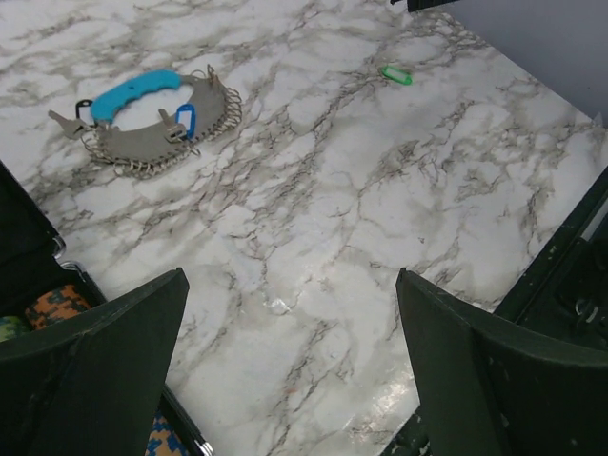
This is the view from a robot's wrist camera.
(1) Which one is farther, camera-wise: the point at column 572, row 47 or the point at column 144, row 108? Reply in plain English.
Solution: When the point at column 572, row 47 and the point at column 144, row 108 are compared by camera distance, the farther is the point at column 572, row 47.
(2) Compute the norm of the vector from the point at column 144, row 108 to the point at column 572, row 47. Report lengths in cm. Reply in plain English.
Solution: Measured point to point, the point at column 144, row 108 and the point at column 572, row 47 are 66.8 centimeters apart.
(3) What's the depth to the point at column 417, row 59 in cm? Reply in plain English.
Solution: The point at column 417, row 59 is at a depth of 59.1 centimeters.
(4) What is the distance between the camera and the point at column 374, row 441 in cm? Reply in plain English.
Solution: The distance between the camera and the point at column 374, row 441 comes out to 32.0 centimeters.
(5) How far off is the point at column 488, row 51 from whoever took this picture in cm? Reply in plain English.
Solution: In this image, the depth of the point at column 488, row 51 is roughly 63.8 centimeters.
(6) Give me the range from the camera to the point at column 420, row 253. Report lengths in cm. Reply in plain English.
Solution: In this image, the depth of the point at column 420, row 253 is roughly 41.9 centimeters.
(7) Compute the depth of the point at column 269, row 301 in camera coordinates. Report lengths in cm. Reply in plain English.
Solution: The estimated depth of the point at column 269, row 301 from the camera is 36.4 centimeters.
